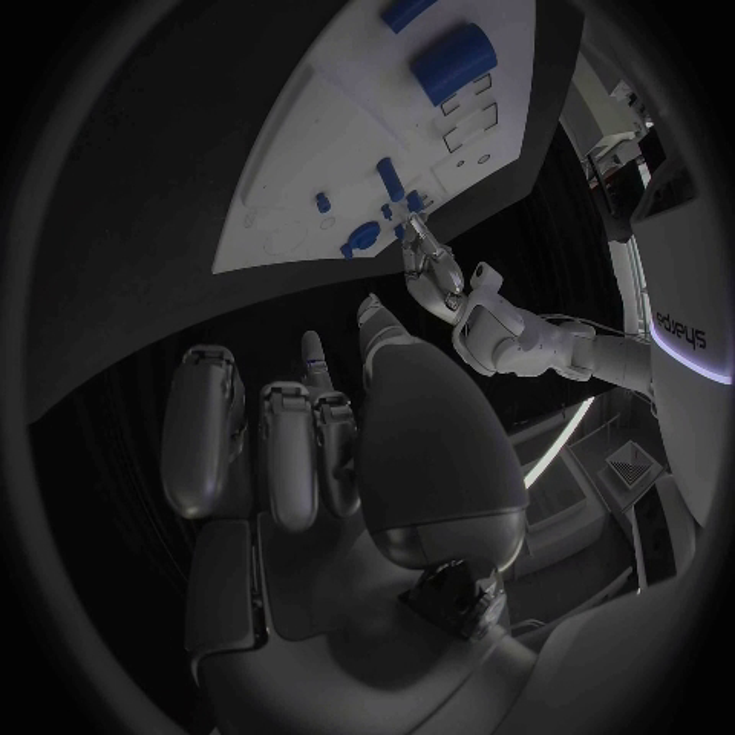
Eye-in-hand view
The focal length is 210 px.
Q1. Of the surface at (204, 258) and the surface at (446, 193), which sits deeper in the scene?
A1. The surface at (446, 193)

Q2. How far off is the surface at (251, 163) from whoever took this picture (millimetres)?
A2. About 118 millimeters

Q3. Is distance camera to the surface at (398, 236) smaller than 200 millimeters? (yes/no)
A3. No

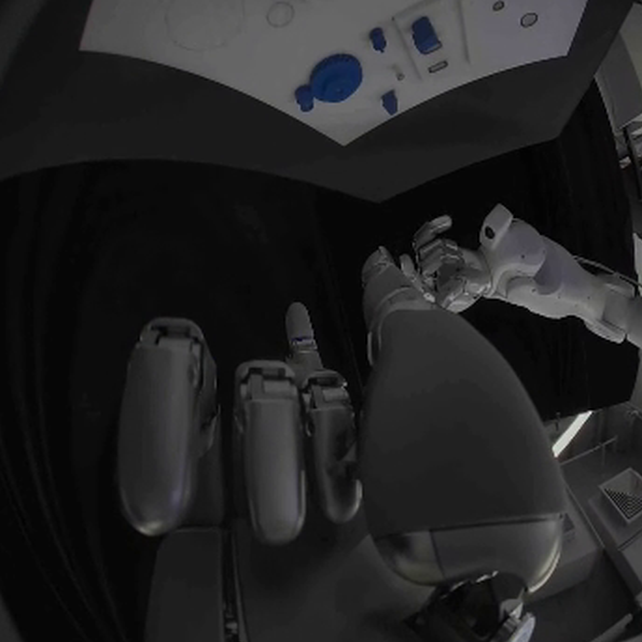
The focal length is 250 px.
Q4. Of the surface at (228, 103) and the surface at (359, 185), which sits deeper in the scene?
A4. The surface at (359, 185)

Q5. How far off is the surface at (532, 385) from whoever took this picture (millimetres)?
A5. About 1020 millimeters

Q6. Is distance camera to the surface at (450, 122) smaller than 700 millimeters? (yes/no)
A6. Yes

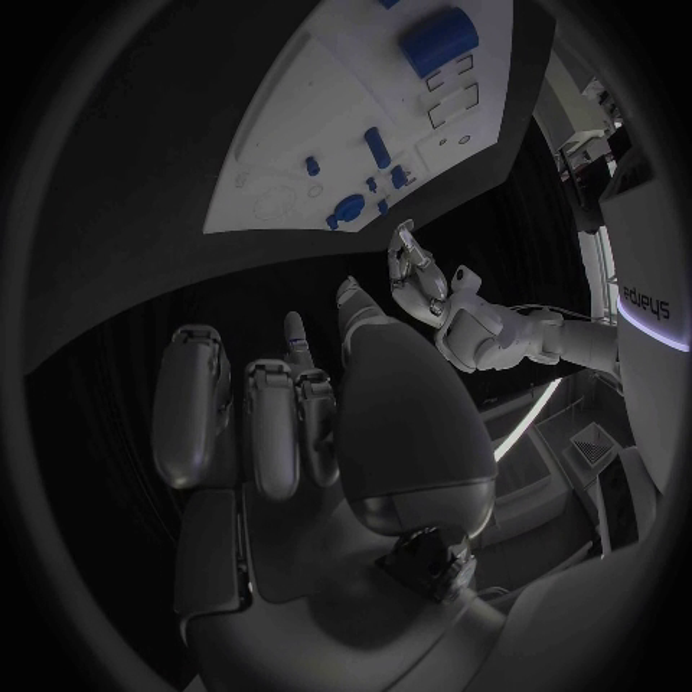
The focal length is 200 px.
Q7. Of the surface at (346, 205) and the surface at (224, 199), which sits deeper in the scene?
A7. The surface at (346, 205)

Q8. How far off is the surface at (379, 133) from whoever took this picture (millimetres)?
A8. About 167 millimeters

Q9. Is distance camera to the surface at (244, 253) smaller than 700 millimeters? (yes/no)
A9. Yes

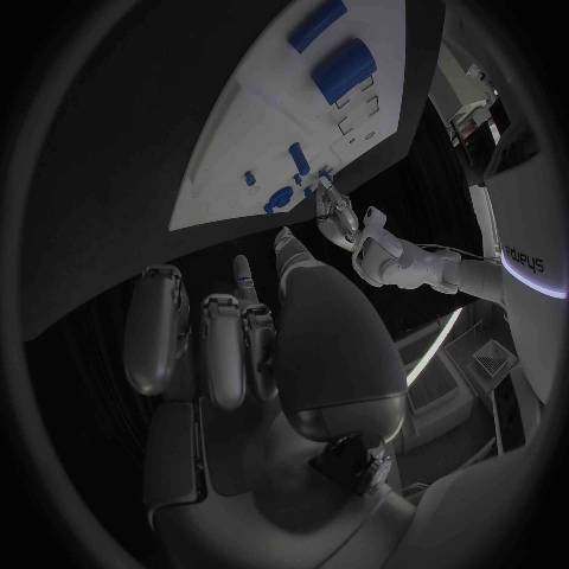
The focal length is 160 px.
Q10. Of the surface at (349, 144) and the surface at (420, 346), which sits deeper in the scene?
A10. The surface at (420, 346)

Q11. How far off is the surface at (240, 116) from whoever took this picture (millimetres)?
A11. About 113 millimeters

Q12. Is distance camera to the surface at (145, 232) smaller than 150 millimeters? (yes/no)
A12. No

